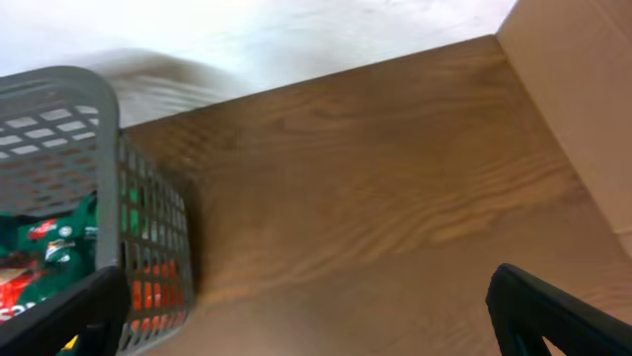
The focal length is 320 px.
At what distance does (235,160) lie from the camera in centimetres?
56.8

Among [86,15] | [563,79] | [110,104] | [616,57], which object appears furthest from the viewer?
[563,79]

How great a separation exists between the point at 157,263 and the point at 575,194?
2.040 feet

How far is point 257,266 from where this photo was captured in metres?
0.503

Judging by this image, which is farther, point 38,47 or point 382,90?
point 382,90

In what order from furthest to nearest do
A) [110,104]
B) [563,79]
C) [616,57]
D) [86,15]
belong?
[563,79]
[616,57]
[86,15]
[110,104]

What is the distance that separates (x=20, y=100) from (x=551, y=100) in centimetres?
73.5

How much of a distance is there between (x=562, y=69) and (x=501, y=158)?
0.539 ft

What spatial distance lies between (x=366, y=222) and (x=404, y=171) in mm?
110

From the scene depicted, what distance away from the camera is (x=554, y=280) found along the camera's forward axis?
1.544 feet

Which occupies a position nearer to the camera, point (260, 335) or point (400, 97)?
point (260, 335)

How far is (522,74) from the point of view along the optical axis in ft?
1.926

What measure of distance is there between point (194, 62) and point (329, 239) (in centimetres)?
35.2

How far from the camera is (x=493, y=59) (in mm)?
609

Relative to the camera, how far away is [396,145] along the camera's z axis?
560 mm

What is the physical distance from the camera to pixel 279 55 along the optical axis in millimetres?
539

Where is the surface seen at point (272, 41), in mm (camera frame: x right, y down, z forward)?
(-65, -213, 505)

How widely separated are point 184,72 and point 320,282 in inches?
15.69

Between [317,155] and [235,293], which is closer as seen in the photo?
[235,293]

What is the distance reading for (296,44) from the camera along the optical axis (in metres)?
0.524

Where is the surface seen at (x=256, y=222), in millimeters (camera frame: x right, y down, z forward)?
(-94, 75, 528)

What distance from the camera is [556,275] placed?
1.551 ft

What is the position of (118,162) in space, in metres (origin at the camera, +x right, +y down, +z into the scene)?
(-0.166, -0.012, 0.271)
